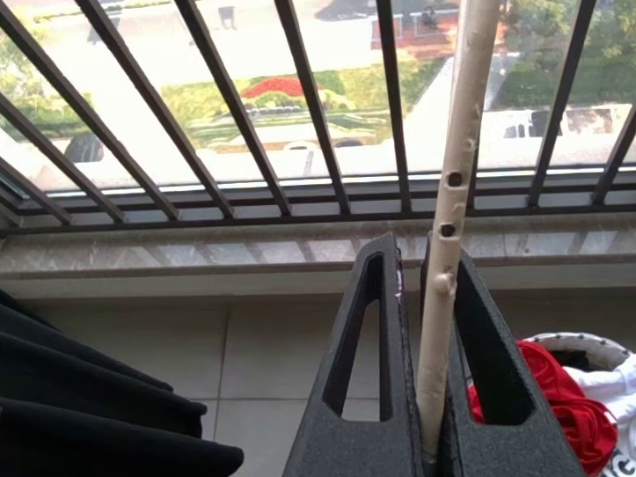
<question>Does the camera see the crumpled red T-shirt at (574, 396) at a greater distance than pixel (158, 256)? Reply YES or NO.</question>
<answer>NO</answer>
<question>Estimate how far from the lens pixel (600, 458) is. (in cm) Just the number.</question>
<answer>88.1</answer>
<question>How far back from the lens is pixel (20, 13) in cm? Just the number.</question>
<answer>84.1</answer>
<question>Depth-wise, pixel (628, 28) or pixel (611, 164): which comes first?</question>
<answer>pixel (628, 28)</answer>
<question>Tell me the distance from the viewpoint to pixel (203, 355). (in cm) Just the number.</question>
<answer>148.3</answer>
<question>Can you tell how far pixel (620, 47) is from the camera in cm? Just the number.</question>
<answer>81.9</answer>
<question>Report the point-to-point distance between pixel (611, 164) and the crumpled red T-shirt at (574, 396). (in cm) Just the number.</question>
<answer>41.6</answer>
